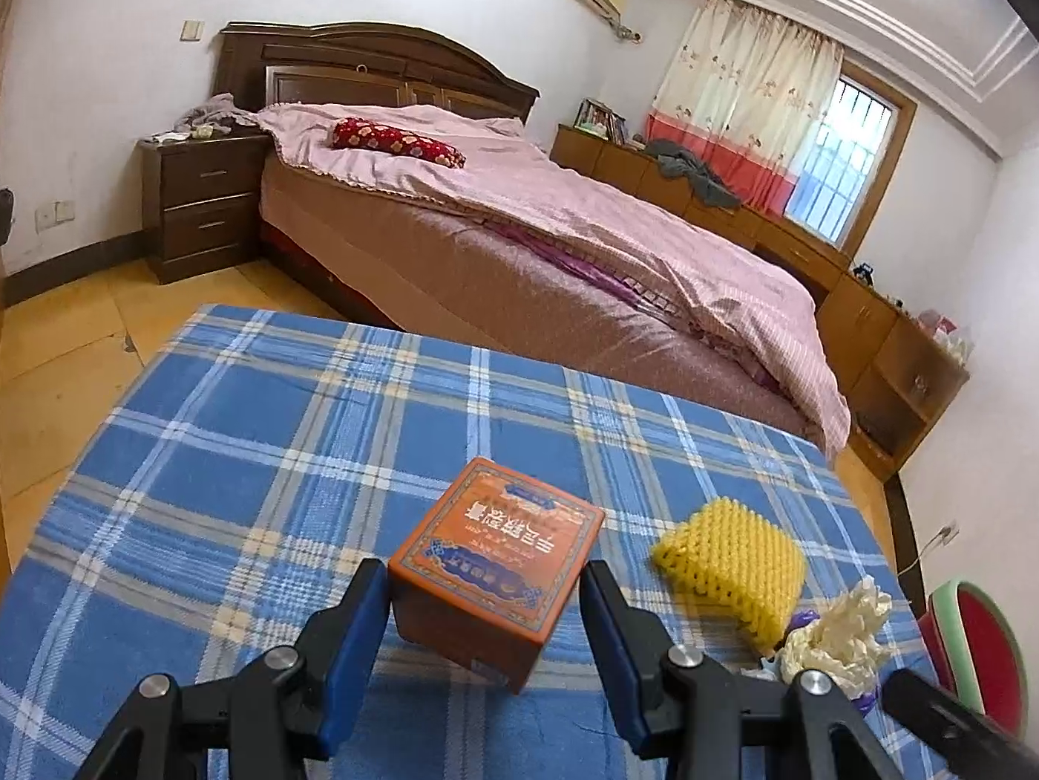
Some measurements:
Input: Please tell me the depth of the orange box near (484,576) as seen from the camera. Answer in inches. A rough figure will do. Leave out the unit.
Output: 4
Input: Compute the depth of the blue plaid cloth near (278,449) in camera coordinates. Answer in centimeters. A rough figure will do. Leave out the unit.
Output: 20
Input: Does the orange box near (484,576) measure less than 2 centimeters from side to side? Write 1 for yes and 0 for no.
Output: 0
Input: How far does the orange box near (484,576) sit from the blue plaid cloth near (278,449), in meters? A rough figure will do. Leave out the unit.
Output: 0.14
